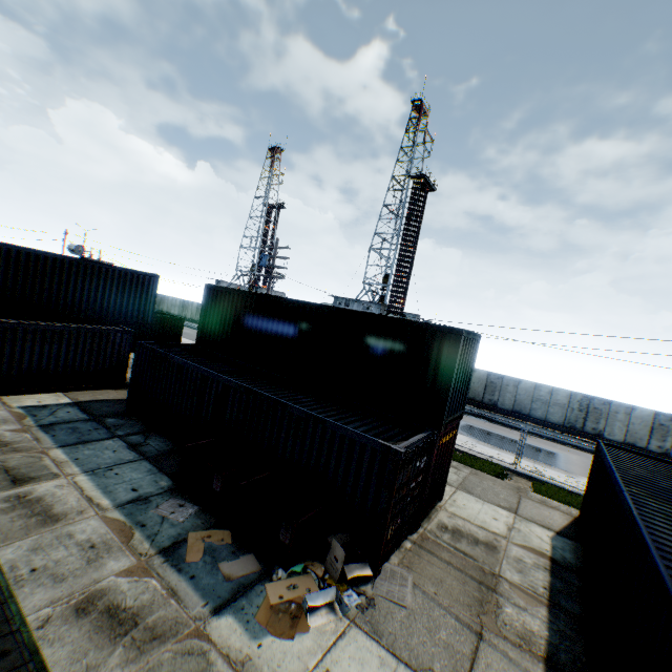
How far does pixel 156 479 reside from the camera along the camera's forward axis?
9812 mm

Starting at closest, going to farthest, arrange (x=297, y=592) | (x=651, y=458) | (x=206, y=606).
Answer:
(x=206, y=606), (x=297, y=592), (x=651, y=458)

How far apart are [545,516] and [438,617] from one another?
303 inches

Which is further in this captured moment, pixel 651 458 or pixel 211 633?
pixel 651 458

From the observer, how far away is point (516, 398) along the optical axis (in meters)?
28.4

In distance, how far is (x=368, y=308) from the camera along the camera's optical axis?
132ft

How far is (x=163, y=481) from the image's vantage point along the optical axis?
977 centimetres

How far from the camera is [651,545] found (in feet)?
17.9

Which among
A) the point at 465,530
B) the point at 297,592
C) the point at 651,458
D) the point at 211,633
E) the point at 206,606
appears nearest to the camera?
the point at 211,633

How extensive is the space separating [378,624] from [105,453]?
9351mm

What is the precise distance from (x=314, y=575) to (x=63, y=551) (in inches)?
202

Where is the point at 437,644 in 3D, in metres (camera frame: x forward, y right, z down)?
(6.32, 1.91, 5.80)

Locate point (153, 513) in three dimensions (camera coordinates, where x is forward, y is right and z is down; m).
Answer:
(8.34, -4.52, 4.42)

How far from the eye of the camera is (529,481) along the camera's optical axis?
1573cm

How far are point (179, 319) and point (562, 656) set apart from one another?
2851 centimetres

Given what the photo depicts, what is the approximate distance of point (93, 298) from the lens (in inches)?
649

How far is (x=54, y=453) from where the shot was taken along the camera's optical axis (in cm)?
1012

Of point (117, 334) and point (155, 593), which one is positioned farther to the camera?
point (117, 334)

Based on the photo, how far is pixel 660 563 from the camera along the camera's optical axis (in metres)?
4.99

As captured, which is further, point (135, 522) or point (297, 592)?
point (135, 522)

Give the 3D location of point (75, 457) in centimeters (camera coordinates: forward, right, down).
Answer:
(1012, -786, 365)

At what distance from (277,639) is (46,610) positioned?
3.85 meters

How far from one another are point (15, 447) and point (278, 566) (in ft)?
29.0
